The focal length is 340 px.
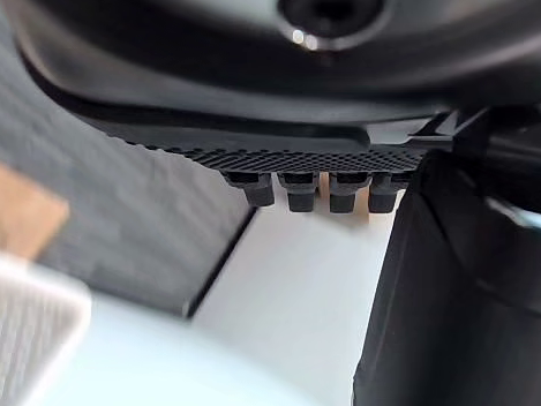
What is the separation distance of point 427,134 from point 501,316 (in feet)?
0.102

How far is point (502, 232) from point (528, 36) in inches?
0.92

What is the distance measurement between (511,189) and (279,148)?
4.2 cm

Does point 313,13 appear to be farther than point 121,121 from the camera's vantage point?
No

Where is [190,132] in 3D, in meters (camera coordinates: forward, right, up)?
(0.066, -0.014, 0.012)

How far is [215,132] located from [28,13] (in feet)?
0.091

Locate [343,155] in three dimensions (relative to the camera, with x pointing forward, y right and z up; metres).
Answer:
(0.072, 0.015, 0.010)

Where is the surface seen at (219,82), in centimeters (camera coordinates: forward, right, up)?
(4.9, -0.7, 1.6)

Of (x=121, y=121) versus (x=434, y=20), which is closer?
(x=434, y=20)

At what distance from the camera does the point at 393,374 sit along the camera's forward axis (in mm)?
57

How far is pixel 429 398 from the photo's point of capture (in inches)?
2.01

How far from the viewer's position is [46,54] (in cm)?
5.4

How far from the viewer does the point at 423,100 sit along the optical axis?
4.5cm

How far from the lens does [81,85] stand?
58mm

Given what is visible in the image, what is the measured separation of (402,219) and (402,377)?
0.092 feet

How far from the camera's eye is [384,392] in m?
0.060

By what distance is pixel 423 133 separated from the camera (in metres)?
0.056

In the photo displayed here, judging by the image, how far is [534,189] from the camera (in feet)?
0.151

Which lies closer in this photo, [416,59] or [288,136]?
[416,59]

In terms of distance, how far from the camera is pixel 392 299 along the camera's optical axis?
0.191 ft
